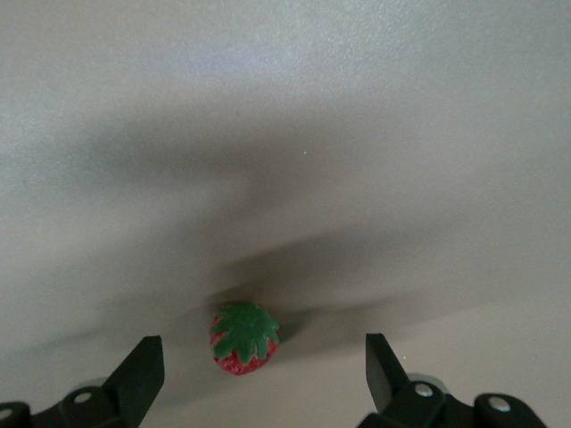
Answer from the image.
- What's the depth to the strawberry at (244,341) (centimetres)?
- about 15.0cm
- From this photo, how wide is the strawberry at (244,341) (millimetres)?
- about 30mm
